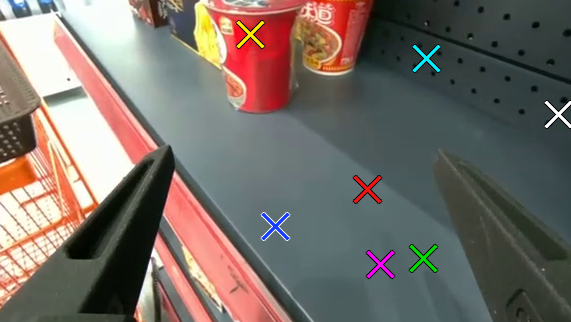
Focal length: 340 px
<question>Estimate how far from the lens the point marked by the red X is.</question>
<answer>271 millimetres</answer>
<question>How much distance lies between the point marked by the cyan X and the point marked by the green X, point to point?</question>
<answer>255 millimetres</answer>
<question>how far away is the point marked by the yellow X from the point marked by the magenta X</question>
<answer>213 millimetres</answer>
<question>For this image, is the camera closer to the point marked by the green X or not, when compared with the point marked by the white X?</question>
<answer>yes</answer>
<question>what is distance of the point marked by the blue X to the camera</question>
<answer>246 millimetres</answer>
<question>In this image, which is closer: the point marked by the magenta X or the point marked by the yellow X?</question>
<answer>the point marked by the magenta X</answer>
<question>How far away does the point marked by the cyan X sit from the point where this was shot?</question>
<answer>392 millimetres</answer>
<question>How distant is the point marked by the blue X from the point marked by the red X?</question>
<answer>81 millimetres</answer>
